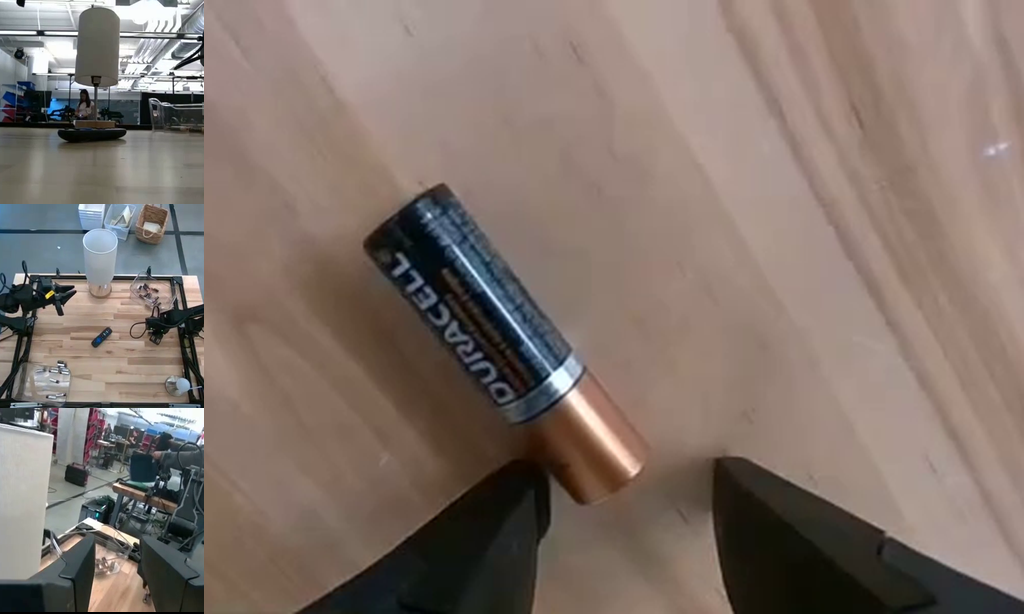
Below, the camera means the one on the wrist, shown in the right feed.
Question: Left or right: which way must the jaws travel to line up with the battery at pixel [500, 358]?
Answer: Easy: left.

